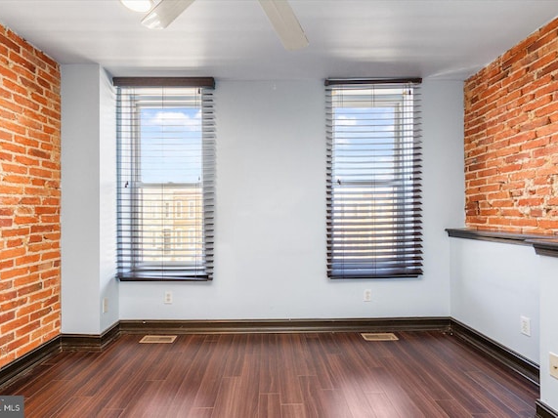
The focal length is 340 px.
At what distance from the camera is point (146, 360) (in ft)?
8.43

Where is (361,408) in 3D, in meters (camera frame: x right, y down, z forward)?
(0.48, 1.16, 1.97)

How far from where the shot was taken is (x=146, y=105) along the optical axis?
123 inches

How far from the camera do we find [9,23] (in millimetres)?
2206

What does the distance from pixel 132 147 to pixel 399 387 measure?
2.92 m

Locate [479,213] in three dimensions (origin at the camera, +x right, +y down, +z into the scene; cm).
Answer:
(179, 4, 307)

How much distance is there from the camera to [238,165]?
3.16 metres

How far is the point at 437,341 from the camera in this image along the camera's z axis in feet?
9.79

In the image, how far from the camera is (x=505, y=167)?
272cm

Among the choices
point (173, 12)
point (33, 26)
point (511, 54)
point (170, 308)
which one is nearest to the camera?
point (173, 12)

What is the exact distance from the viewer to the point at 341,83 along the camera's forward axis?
3158 mm

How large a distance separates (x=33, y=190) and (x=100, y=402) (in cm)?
160

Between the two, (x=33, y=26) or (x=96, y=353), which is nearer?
(x=33, y=26)

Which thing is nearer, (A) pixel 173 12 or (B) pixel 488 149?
(A) pixel 173 12

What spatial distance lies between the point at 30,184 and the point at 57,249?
0.59m

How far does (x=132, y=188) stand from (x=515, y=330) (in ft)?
10.9

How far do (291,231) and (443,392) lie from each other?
5.47ft

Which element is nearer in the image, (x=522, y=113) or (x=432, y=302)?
(x=522, y=113)

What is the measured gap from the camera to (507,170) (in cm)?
270

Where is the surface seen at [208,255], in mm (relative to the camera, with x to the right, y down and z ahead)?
(-658, 431, 3114)

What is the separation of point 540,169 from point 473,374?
4.94 feet

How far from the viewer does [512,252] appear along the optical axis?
8.19ft

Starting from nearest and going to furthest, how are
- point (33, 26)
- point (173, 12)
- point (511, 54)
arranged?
point (173, 12)
point (33, 26)
point (511, 54)
